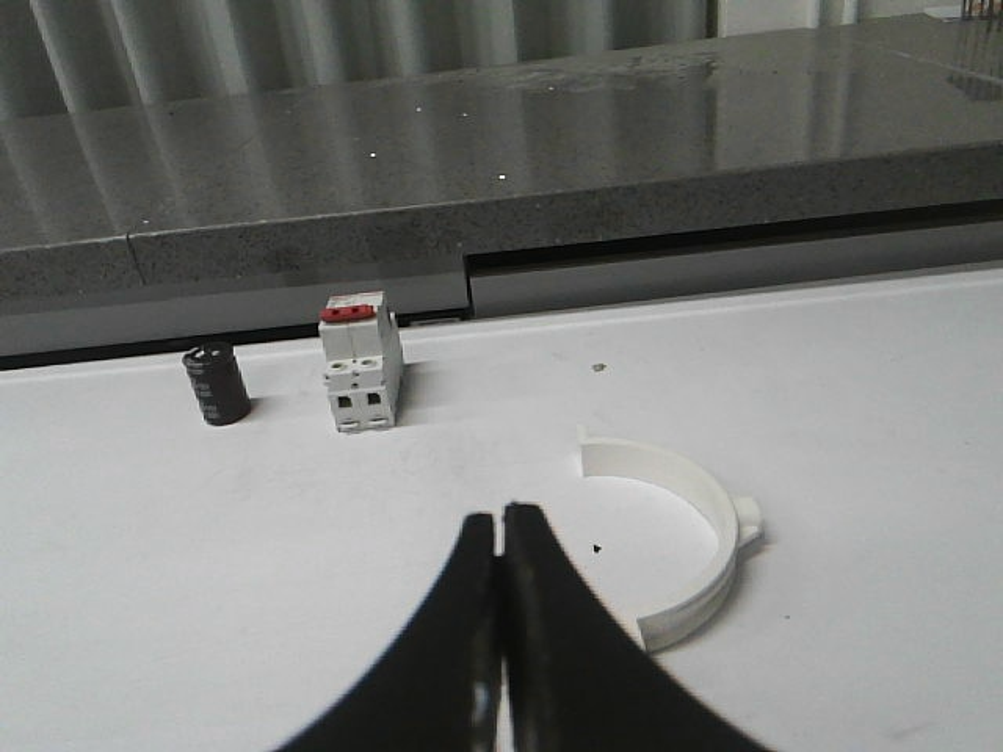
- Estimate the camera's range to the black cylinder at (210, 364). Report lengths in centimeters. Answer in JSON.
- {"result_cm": 47.6}
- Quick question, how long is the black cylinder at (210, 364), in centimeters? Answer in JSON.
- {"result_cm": 5.2}
